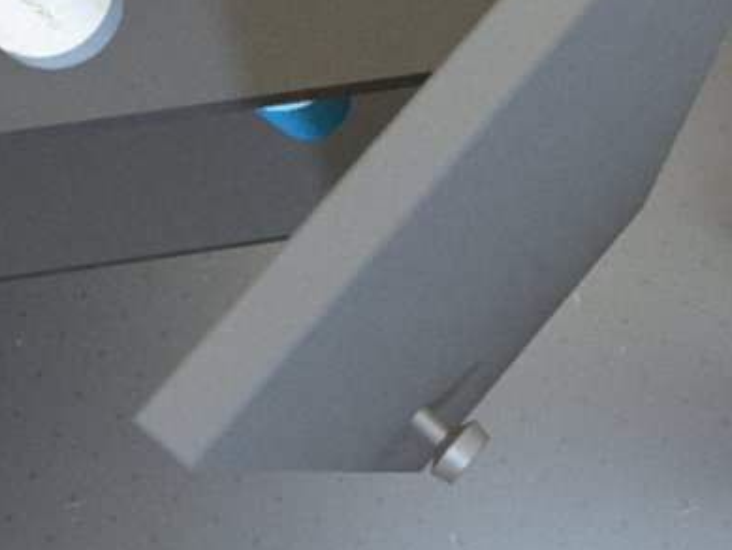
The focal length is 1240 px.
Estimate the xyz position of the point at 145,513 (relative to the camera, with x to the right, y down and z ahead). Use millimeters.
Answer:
(-132, 144, 772)

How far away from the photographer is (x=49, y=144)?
0.799 meters

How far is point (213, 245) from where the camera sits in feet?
2.549

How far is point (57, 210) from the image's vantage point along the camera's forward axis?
79.1cm

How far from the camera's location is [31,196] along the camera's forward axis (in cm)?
79.5

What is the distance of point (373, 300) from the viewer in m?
0.253

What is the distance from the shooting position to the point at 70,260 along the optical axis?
78.5 cm

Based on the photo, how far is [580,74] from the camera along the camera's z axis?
0.877 ft

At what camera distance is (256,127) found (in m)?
0.785

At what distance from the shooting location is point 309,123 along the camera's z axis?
729 millimetres
